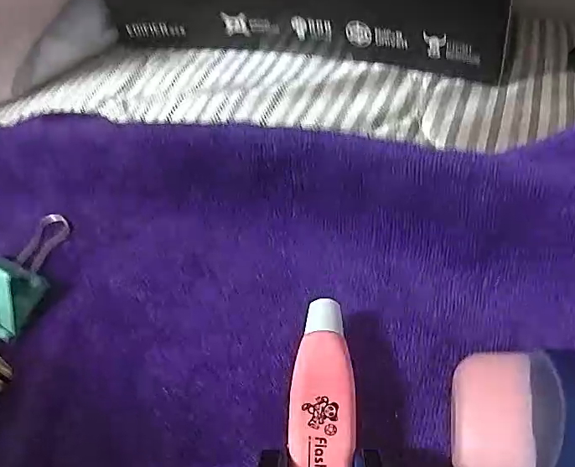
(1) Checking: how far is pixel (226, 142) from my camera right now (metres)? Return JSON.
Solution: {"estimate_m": 0.163}
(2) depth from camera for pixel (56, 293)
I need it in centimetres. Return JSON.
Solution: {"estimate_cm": 17.8}
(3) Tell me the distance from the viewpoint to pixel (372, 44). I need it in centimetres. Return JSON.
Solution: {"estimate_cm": 22.7}
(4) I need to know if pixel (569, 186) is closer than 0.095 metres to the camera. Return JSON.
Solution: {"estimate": false}
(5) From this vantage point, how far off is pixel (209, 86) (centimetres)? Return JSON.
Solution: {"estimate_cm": 24.8}
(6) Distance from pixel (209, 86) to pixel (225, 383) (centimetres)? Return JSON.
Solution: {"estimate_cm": 15.7}
